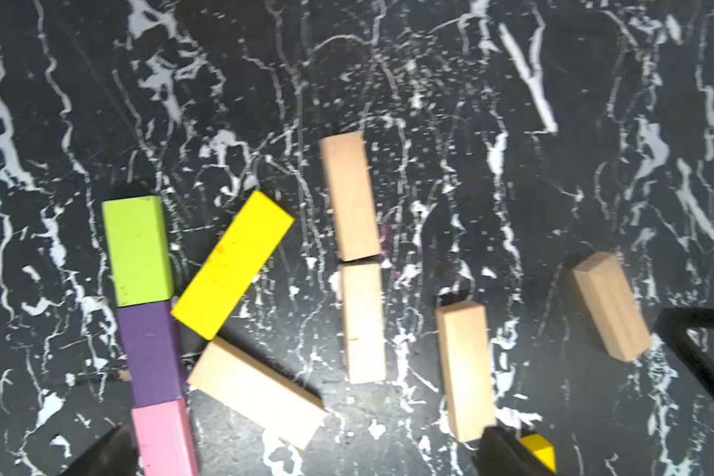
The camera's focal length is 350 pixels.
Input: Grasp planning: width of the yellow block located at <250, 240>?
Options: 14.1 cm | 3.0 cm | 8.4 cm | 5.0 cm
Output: 3.0 cm
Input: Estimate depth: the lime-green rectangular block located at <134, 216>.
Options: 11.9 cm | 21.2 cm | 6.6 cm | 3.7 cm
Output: 21.2 cm
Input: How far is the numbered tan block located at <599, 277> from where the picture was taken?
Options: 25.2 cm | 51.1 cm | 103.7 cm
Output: 25.2 cm
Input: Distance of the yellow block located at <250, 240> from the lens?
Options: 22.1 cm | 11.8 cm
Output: 22.1 cm
